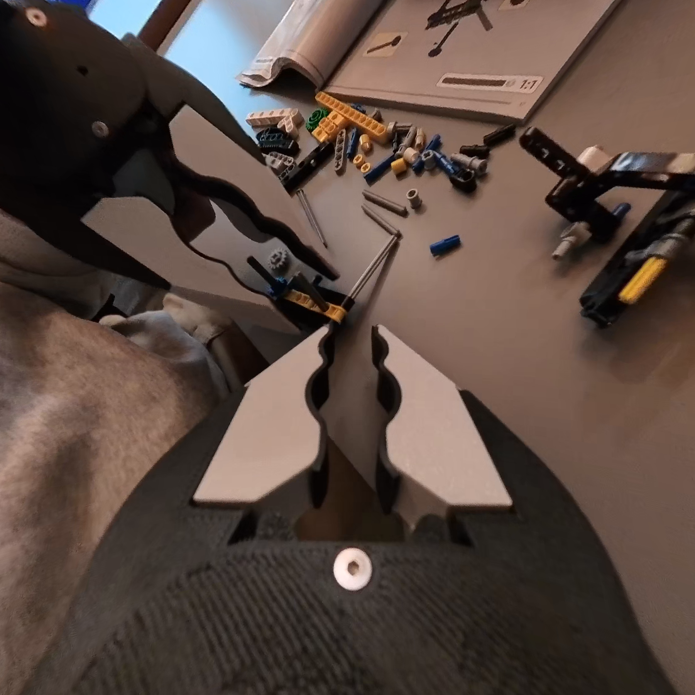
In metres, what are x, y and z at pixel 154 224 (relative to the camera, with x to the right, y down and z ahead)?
(-0.085, -0.054, 0.140)

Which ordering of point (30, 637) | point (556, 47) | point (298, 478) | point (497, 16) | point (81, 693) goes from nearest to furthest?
point (81, 693) < point (298, 478) < point (30, 637) < point (556, 47) < point (497, 16)

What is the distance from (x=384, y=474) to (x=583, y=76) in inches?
8.72

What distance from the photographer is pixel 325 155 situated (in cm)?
24.5

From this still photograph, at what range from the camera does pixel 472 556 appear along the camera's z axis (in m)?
0.050

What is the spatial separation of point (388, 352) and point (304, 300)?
0.282ft

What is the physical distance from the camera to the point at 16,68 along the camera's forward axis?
122mm

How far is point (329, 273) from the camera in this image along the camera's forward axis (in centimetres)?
17.4

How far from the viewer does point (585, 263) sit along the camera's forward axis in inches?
5.17

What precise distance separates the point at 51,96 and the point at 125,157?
1.06 inches

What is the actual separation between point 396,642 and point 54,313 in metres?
0.296

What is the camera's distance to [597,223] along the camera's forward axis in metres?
0.126

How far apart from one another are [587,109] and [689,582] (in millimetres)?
200

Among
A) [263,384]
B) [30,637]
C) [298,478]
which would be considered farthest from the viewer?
[30,637]

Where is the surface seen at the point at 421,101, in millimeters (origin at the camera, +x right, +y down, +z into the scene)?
(49, -162, 208)

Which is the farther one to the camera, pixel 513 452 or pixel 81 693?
pixel 513 452

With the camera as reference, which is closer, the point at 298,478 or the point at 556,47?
the point at 298,478

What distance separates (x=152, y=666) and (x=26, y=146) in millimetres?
173

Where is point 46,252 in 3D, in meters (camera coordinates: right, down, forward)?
(-0.205, -0.064, 0.219)

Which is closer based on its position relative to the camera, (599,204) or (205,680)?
(205,680)

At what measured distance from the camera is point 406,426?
8.0 cm

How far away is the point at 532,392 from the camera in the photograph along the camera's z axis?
12.5cm

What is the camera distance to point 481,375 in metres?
0.137
